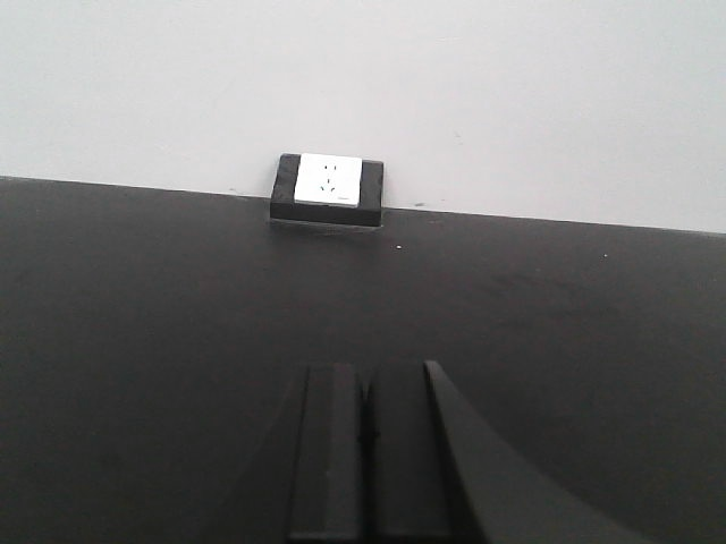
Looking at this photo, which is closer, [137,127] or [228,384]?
[228,384]

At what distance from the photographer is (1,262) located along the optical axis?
0.561 metres

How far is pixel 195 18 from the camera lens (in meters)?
0.728

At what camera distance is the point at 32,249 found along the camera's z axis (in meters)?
0.591

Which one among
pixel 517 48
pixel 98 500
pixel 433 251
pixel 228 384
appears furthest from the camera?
pixel 517 48

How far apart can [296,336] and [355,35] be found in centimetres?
43.8

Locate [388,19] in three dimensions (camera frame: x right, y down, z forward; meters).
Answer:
(0.033, -0.302, 0.721)

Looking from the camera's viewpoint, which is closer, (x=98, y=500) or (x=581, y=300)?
(x=98, y=500)

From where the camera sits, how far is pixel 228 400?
1.293ft

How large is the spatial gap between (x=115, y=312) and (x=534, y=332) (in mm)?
375

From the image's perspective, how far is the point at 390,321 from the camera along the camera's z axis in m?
0.513

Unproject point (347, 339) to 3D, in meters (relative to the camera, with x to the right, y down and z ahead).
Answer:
(-0.013, 0.073, 0.479)

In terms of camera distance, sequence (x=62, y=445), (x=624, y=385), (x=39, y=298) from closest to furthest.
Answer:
(x=62, y=445)
(x=624, y=385)
(x=39, y=298)

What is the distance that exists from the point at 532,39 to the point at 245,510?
758 mm

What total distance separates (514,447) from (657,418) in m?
0.121

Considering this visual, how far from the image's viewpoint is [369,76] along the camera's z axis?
0.750 meters

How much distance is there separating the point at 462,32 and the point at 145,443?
2.002ft

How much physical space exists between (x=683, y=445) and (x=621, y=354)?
4.46 inches

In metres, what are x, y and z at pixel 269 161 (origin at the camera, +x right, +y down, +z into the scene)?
(-0.134, -0.134, 0.802)

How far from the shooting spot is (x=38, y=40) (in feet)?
2.440

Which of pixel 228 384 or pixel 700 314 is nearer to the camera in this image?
pixel 228 384

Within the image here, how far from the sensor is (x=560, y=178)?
79.7cm

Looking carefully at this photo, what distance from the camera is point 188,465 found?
0.337m
